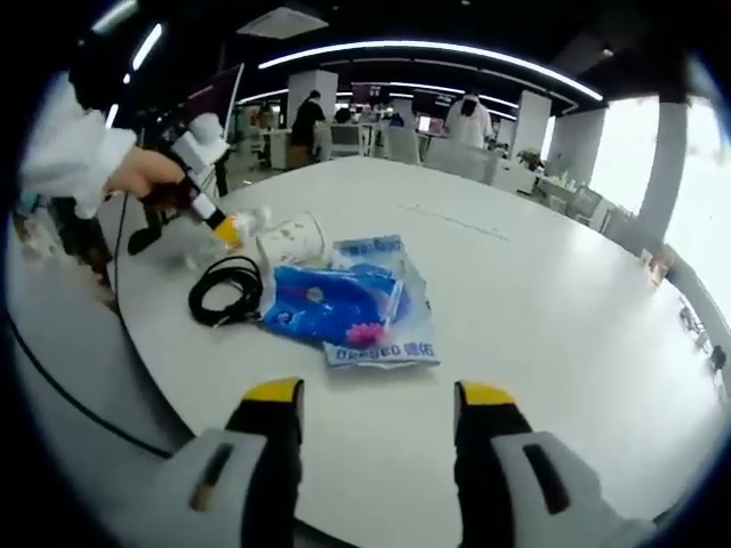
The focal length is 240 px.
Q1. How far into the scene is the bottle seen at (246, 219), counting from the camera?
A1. Roughly 13.6 inches.

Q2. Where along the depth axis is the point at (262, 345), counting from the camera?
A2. Roughly 8.5 inches.

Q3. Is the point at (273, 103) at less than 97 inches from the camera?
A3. No.

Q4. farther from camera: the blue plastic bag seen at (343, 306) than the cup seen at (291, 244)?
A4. No.

